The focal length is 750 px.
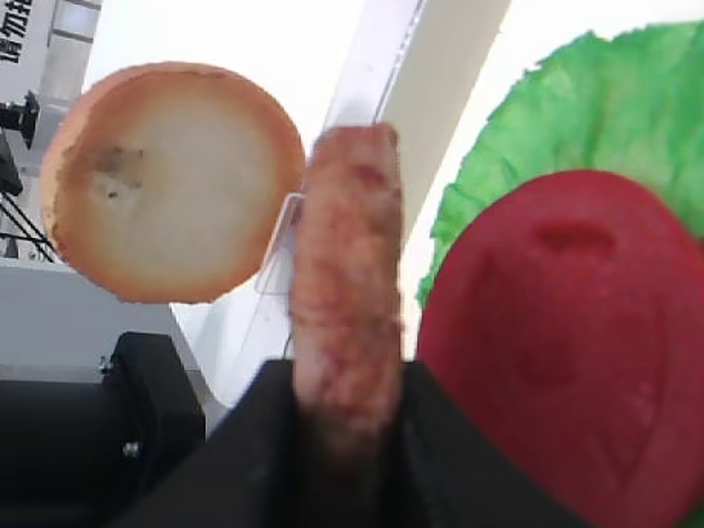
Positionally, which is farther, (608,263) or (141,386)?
(141,386)

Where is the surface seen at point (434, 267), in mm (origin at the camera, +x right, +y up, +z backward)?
(22, -1, -201)

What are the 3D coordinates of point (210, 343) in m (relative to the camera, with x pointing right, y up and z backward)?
(-0.072, -0.040, -0.381)

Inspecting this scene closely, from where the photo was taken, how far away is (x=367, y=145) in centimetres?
11.7

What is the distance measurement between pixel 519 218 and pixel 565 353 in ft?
0.108

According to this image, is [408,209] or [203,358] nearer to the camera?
[408,209]

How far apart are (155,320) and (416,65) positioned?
752 mm

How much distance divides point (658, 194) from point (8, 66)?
2.524 metres

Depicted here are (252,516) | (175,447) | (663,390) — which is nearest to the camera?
(252,516)

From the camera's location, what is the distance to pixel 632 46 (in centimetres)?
15.7

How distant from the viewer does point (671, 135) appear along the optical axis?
0.489 ft

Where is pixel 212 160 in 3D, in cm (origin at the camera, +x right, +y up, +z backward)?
(-5.1, 3.8, -27.2)

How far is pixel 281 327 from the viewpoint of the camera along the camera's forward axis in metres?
0.286

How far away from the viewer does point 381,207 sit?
108mm

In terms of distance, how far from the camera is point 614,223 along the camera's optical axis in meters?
0.146

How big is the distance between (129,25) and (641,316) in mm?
495

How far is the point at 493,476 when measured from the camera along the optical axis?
83 mm

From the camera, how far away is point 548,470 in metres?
0.150

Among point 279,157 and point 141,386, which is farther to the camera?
point 141,386

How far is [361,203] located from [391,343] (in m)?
0.021

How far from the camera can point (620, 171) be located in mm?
158

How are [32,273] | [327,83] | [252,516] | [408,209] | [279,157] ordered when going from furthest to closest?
1. [32,273]
2. [327,83]
3. [279,157]
4. [408,209]
5. [252,516]

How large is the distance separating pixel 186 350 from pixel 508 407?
0.294m
